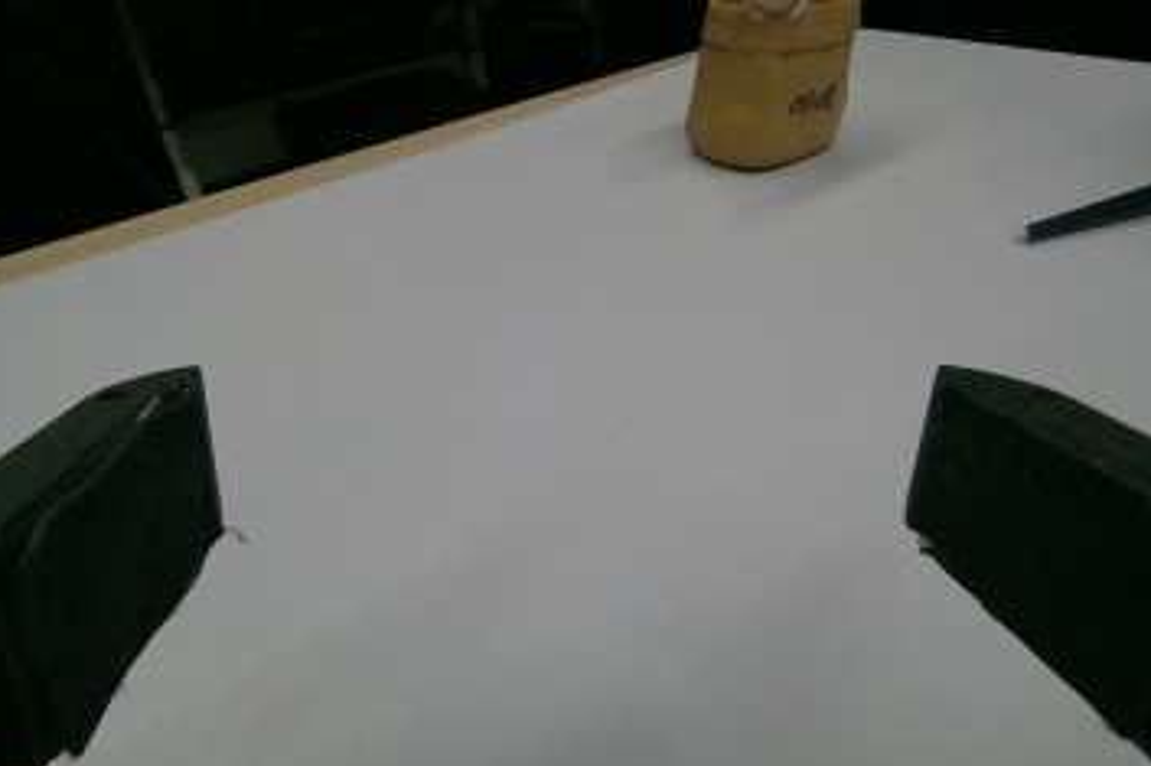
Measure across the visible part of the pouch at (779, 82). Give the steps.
Actual size ≈ 7.8 cm
Opposite edges: (697, 68), (845, 93)
Size in pixels = sqrt((845 - 697)^2 + (93 - 68)^2) = 150 px
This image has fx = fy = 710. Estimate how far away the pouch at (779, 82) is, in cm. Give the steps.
Distance = focal length * actual size / size in pixels = 710 * 7.8 / 150 = 36.9 cm
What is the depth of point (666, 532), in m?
0.20
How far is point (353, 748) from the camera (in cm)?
15.7
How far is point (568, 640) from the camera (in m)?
0.17
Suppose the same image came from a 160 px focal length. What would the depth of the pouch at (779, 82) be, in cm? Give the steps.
Distance = focal length * actual size / size in pixels = 160 * 7.8 / 150 = 8.3 cm
